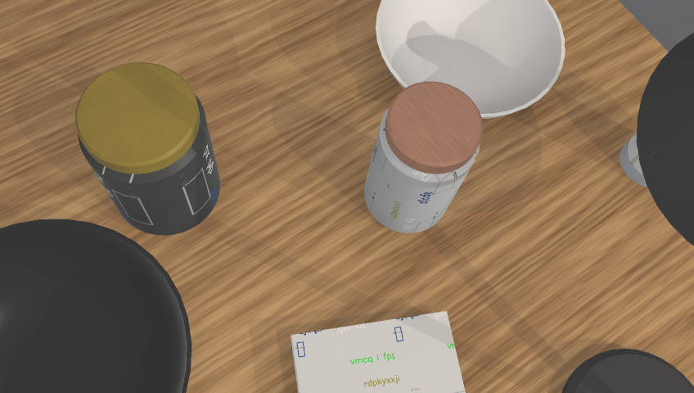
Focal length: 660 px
Query: Which is further into the scene, the jar @ <421, 155> or the bowl @ <475, 48>?
Result: bowl
Query: Can you tell me which is farther away, the point at <621, 29> or the point at <20, 214>?
Result: point at <621, 29>
Query: From this vantage point, how far off is the point at <105, 137>, in inches?
Result: 16.4
Query: How far back from the lens is the point at <561, 318>, in inches?
Result: 20.7
